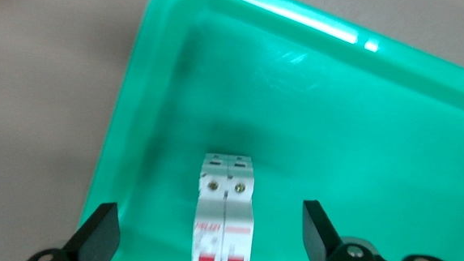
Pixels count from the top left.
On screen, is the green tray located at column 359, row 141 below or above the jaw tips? Above.
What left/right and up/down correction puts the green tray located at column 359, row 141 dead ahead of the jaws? Right: 10.9 centimeters / up: 1.4 centimeters.
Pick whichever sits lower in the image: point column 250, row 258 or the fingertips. Point column 250, row 258.
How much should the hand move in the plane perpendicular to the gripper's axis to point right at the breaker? Right: 0.8 centimeters / down: 1.9 centimeters.
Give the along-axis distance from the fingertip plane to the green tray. 7.6 centimeters.
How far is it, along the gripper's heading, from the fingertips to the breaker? 1.9 centimeters.
